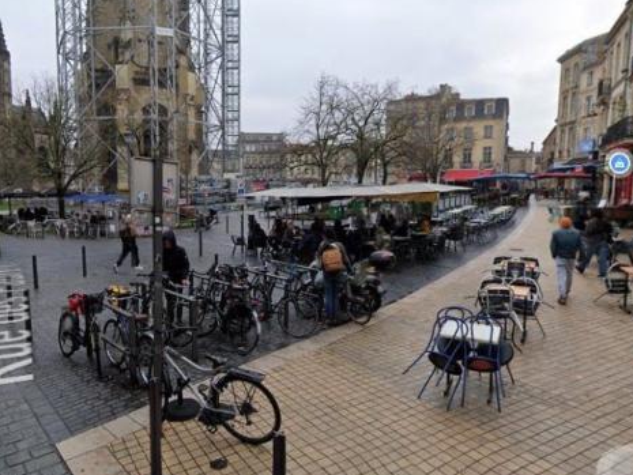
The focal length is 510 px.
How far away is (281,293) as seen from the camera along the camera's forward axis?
1085 cm

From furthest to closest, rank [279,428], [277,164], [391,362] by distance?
[277,164] > [391,362] > [279,428]

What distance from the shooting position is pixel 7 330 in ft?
25.1

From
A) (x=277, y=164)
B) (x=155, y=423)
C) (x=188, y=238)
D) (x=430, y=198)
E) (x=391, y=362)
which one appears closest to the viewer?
(x=155, y=423)

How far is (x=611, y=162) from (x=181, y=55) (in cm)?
4109

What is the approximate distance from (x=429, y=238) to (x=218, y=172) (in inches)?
1208

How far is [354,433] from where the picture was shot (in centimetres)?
455

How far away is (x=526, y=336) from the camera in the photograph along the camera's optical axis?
7.54 m

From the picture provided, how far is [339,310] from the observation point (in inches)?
333

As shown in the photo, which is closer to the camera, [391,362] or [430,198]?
[391,362]

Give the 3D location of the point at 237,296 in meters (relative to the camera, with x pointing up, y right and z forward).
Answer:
(-0.88, -1.19, 7.48)

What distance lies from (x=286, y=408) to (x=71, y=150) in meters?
31.2

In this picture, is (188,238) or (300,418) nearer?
(300,418)

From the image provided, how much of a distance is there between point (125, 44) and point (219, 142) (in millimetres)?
11274

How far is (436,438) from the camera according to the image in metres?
4.51

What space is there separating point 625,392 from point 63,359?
6586 millimetres

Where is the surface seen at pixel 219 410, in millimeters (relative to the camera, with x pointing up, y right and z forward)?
(-1497, -838, 4266)

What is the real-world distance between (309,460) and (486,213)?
23.5 meters

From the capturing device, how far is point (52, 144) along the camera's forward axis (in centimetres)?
2882

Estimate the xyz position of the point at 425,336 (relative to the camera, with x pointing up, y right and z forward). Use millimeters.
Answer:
(-1463, 1570, 7613)

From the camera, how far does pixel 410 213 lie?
2422 centimetres

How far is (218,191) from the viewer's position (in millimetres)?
37431

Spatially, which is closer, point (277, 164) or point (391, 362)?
point (391, 362)
